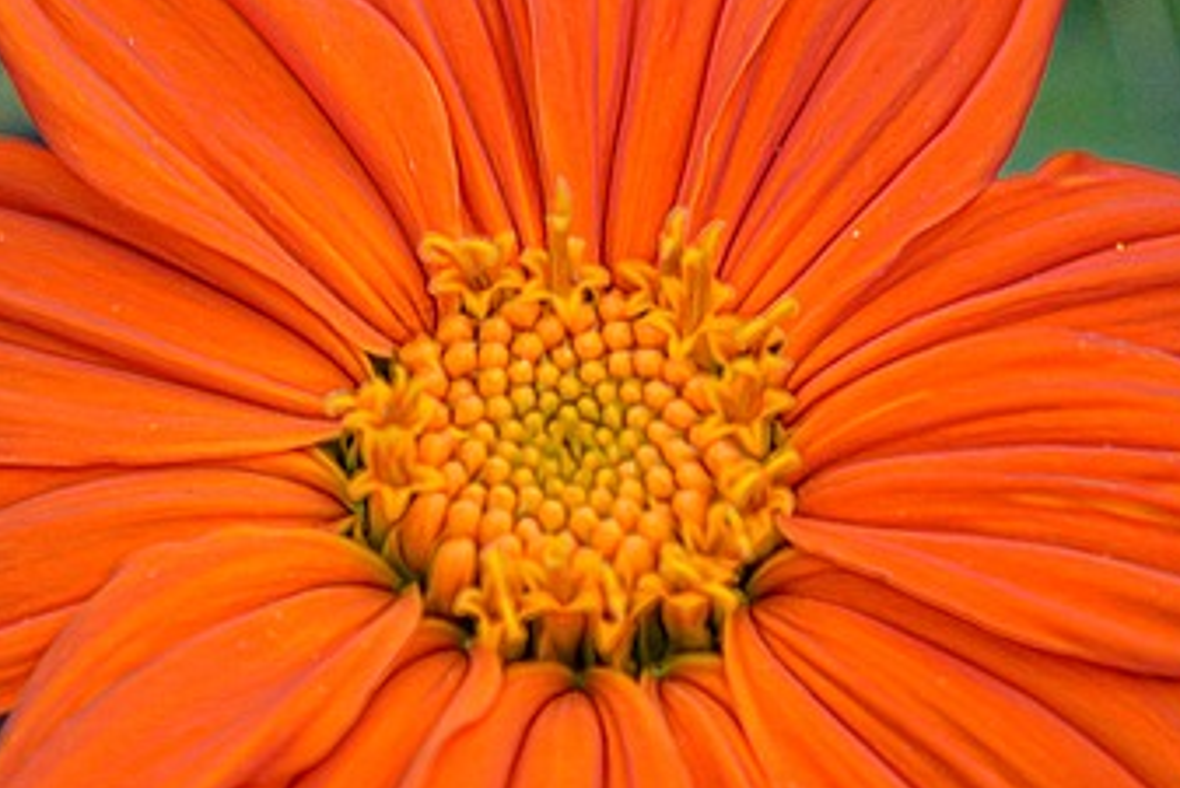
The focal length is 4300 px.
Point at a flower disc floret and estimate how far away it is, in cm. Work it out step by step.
Location: (575, 446)
Endpoints: (337, 457), (789, 436)
Apparent size = √((789 - 337)² + (457 - 436)²) = 452 px
Real size ≈ 2.0 cm
Distance = focal length · real size / apparent size = 4300 · 2.0 / 452 = 19.0 cm
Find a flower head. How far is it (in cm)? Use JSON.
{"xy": [572, 548], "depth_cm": 18.5}
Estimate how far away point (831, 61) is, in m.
0.19
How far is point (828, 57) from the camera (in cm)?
18.9
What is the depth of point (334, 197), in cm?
18.7
